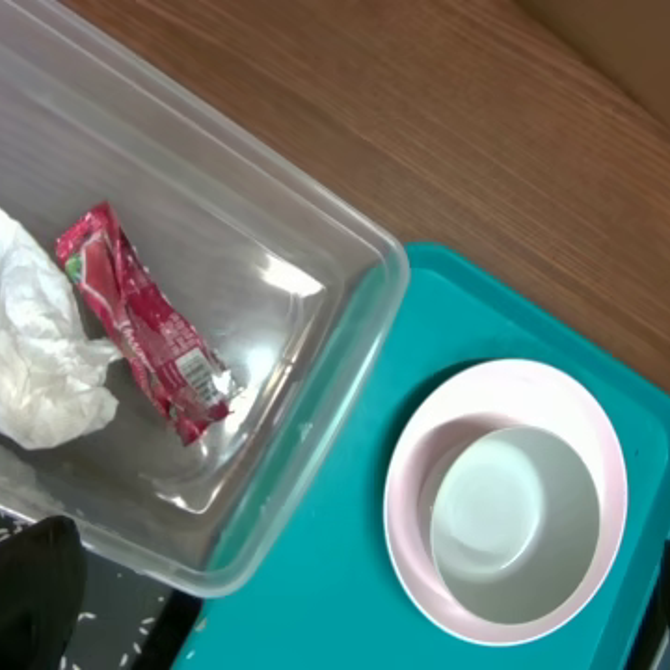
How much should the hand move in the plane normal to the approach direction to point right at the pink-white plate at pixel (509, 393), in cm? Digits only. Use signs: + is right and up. +9.0, -14.5
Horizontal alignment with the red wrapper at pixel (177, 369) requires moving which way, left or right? left
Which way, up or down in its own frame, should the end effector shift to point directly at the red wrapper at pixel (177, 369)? down
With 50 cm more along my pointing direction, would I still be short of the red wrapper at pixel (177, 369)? no
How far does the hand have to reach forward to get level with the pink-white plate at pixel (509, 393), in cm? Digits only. 28.6
